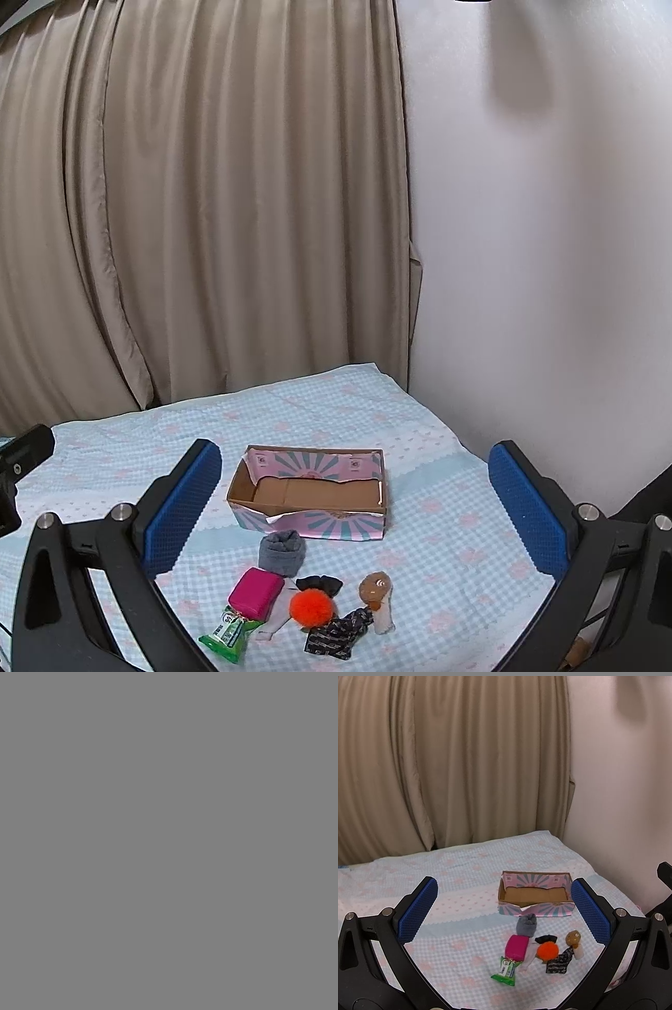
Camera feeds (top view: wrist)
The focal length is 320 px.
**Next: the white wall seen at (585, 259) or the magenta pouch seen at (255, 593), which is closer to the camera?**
magenta pouch

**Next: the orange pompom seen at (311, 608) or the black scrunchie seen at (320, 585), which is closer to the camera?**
orange pompom

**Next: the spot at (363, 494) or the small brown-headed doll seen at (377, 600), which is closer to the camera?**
small brown-headed doll seen at (377, 600)

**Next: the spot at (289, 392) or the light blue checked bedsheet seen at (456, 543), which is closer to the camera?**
light blue checked bedsheet seen at (456, 543)

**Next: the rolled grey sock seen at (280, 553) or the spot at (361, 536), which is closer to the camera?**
rolled grey sock seen at (280, 553)

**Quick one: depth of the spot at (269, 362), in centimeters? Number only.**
114.7

